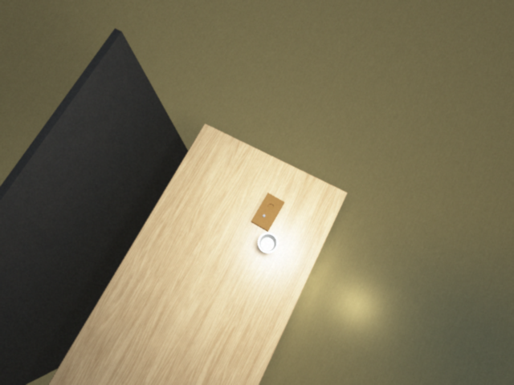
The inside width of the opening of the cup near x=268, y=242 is 5.1 centimetres.
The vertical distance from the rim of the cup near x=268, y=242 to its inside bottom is 5.6 centimetres.
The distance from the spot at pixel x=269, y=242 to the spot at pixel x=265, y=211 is 9.6 centimetres.
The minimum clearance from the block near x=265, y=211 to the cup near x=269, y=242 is 1.2 centimetres.
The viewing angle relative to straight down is 13 degrees.
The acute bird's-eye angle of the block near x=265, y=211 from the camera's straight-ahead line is 28 degrees.
